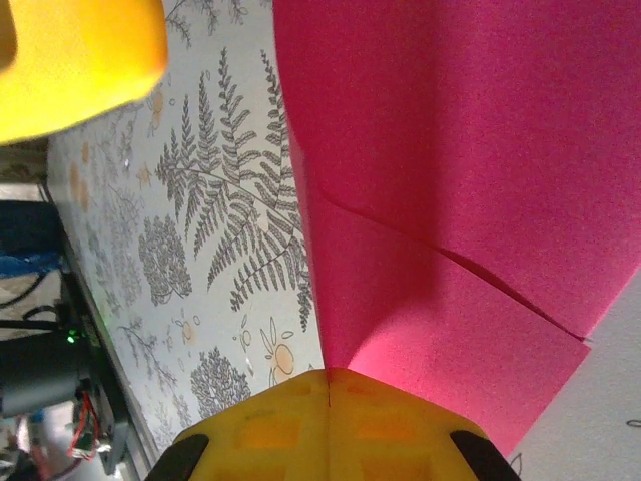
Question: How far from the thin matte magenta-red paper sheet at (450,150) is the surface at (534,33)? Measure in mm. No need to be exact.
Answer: 26

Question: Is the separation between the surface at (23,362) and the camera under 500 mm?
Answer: Yes

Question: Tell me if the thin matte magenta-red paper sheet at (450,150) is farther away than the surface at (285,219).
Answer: No

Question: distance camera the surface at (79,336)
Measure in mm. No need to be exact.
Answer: 336

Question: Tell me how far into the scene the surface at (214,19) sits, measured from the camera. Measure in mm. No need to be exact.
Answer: 161

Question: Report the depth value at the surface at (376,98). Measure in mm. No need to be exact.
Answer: 99

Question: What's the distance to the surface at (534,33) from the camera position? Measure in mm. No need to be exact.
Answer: 72

